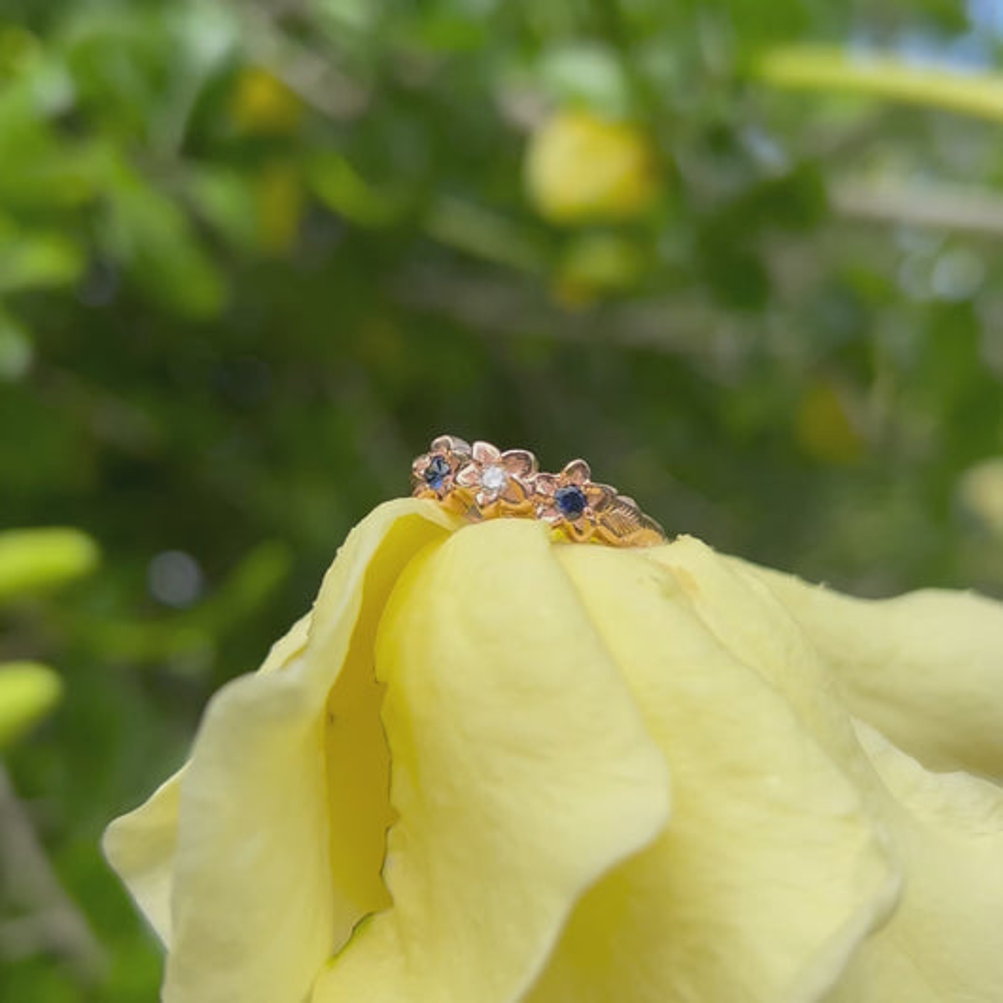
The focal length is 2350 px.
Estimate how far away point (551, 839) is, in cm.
14.4
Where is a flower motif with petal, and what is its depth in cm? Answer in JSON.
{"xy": [572, 500], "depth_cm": 17.0}
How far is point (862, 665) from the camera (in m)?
0.175
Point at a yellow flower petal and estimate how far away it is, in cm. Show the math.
Position in the image: (265, 799)
Opposite edges: (190, 1000), (390, 504)
Span in pixels = √((390 − 190)² + (1000 − 504)²) = 535 px
True span ≈ 3.4 cm
Depth = focal length × true span ÷ span in pixels = 2350 × 3.4 ÷ 535 = 14.9 cm
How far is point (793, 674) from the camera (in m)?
0.159
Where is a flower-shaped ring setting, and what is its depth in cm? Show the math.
Position in the image: (530, 492)
Opposite edges: (415, 460), (665, 534)
Span in pixels = √((665 − 415)² + (534 − 460)²) = 261 px
True span ≈ 1.9 cm
Depth = focal length × true span ÷ span in pixels = 2350 × 1.9 ÷ 261 = 17.1 cm
